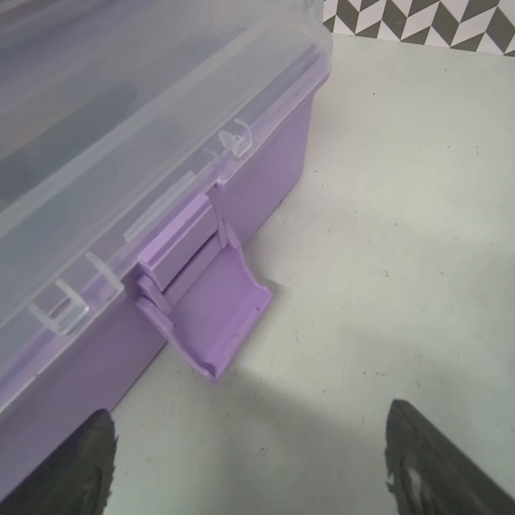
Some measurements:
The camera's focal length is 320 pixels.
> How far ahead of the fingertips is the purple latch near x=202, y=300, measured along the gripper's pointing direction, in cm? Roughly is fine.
5 centimeters
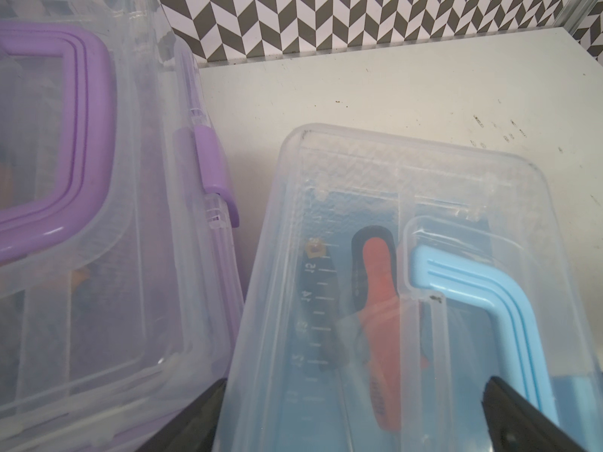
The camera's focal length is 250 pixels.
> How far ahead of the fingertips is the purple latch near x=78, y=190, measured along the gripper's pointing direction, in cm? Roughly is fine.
3 centimeters
